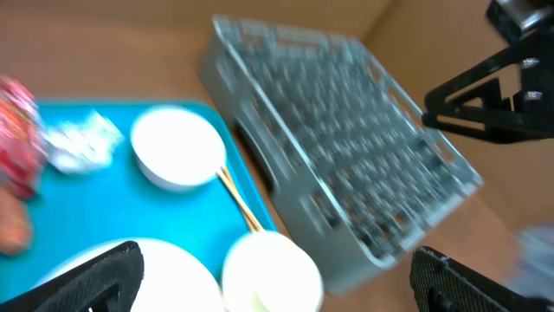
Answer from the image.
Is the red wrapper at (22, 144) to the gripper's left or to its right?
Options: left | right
left

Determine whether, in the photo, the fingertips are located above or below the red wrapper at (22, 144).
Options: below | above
below

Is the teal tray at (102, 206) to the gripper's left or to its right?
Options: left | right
left

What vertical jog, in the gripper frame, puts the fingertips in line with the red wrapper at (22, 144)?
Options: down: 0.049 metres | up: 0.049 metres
down: 0.049 metres

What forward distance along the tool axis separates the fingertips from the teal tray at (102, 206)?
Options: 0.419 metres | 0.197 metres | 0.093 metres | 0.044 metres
0.197 metres

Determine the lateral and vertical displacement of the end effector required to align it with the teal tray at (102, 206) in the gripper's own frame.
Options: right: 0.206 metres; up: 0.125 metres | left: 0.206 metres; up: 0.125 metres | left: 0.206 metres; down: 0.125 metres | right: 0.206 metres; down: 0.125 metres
left: 0.206 metres; down: 0.125 metres

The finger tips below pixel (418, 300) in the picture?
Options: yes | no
no

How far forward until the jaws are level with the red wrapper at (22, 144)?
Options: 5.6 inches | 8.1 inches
8.1 inches

